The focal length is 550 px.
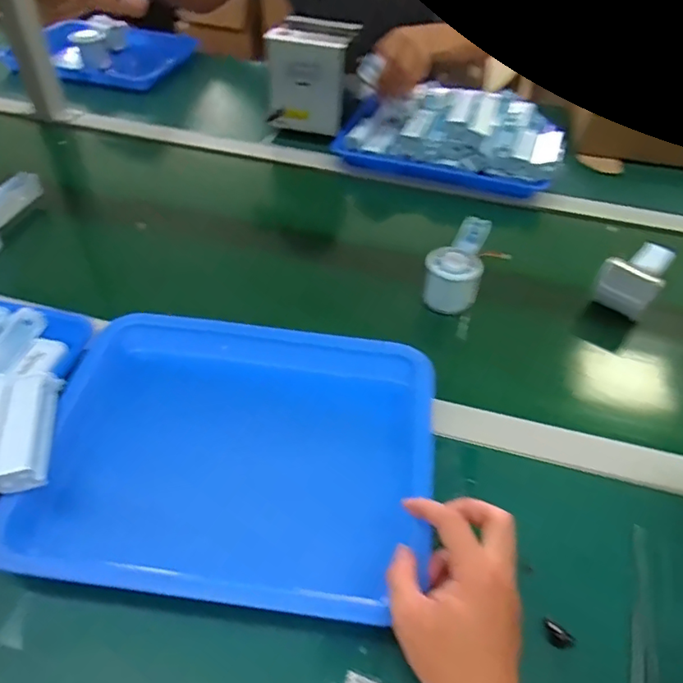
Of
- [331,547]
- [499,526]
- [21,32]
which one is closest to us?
[499,526]

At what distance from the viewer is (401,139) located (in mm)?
848

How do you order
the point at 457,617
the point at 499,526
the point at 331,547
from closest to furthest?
the point at 457,617
the point at 499,526
the point at 331,547

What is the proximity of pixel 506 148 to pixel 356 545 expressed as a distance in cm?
58.4

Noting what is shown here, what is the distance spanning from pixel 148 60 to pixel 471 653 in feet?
4.262

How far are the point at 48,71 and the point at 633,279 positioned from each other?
0.920 metres

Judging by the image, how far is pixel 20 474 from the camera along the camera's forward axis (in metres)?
0.412

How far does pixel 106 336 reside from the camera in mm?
543

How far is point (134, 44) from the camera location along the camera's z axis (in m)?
1.177

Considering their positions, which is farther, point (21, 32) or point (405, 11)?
point (405, 11)

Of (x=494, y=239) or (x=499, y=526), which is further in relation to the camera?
(x=494, y=239)

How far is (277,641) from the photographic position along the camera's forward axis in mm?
408

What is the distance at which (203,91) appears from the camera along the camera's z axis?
1.167m

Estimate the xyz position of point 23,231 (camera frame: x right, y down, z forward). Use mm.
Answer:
(-427, -148, 737)

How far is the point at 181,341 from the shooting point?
1.772 ft

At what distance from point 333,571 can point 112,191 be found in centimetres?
82.7

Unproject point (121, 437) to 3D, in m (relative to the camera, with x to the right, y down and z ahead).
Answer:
(-0.210, 0.091, 0.523)

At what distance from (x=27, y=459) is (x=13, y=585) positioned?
0.305ft

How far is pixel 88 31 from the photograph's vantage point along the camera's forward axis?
108.4cm

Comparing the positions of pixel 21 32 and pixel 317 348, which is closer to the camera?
pixel 317 348

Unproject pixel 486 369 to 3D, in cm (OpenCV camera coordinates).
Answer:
(25.1, 4.9, 95.1)

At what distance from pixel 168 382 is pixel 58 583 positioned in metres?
0.195

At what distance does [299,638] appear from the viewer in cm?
40.8
